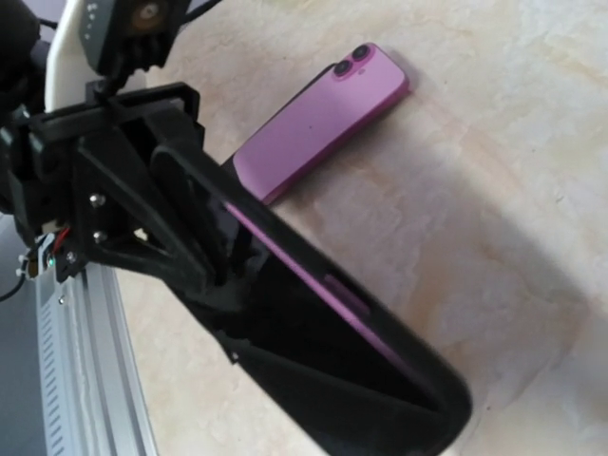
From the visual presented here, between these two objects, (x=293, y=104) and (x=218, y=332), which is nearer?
(x=218, y=332)

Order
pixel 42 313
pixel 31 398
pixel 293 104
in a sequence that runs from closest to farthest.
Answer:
1. pixel 293 104
2. pixel 31 398
3. pixel 42 313

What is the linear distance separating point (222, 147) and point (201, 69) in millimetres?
159

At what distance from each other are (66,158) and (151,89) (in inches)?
2.48

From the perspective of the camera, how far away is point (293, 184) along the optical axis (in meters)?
0.35

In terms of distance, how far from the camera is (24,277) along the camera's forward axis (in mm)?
555

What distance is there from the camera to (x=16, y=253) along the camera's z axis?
2.017 feet

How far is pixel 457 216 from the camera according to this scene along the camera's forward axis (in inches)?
10.64

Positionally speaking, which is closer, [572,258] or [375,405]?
[375,405]

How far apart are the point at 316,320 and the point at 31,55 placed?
0.670 feet

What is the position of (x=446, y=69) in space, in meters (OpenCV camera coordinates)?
(0.104, -0.113, 0.327)

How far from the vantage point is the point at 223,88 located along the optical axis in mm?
491

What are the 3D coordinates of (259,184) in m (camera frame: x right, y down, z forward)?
(-0.029, -0.032, 0.356)

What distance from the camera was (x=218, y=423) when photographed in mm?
296

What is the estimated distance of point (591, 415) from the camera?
18.4 cm

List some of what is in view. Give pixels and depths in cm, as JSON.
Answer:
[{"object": "purple phone", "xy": [323, 119], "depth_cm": 34.6}, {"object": "case", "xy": [380, 361], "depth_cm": 14.0}]

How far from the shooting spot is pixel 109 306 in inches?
16.75

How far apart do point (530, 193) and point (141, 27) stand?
0.21 m
